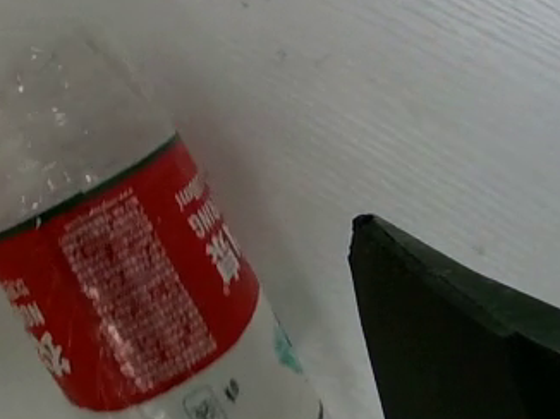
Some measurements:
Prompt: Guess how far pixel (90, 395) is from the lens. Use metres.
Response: About 0.162 metres.

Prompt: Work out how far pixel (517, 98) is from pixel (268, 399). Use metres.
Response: Close to 0.110 metres.

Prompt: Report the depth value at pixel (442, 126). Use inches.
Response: Close to 8.1 inches.

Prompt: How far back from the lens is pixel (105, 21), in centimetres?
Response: Depth: 19.9 centimetres.

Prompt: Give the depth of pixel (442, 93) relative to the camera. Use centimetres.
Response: Depth: 20.4 centimetres.

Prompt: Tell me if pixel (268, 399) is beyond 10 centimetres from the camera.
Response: Yes.

